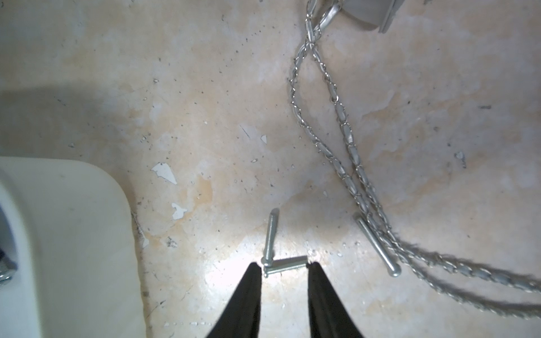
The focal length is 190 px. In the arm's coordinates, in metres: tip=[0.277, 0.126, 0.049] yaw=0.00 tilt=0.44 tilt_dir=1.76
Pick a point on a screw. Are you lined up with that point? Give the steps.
Screw: at (273, 217)
Going straight down, the gripper lands at: (279, 241)
Gap right in the picture ≈ -0.004 m
Gap up in the picture ≈ 0.016 m
Picture right, in the arm's axes = (cos(yaw), sin(yaw)) = (cos(0.00), sin(0.00)) = (1.000, 0.000)
Picture up, in the arm's axes = (-sin(yaw), cos(yaw)) = (0.000, 1.000)
Move = gap right × picture right + gap up × picture up = -0.004 × (1.000, 0.000) + 0.016 × (0.000, 1.000) = (-0.004, 0.016) m
Goal = tip + move = (0.277, 0.126) + (-0.004, 0.016) = (0.273, 0.142) m
Distance to move = √((-0.004)² + 0.016²) = 0.016 m
Lined up (within 0.02 m)? 0.016 < 0.02, so yes
